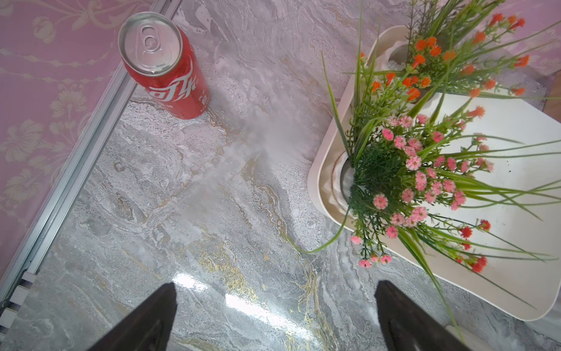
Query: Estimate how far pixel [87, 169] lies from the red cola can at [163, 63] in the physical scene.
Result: 7.7 in.
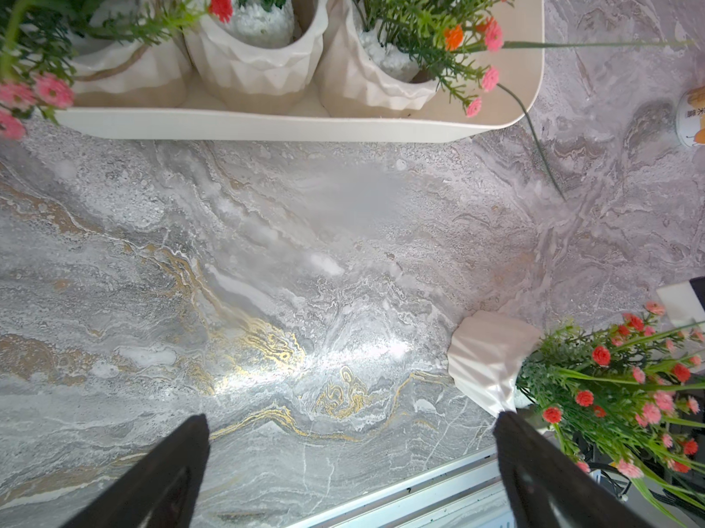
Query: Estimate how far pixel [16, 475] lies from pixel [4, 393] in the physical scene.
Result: 2.3 in.
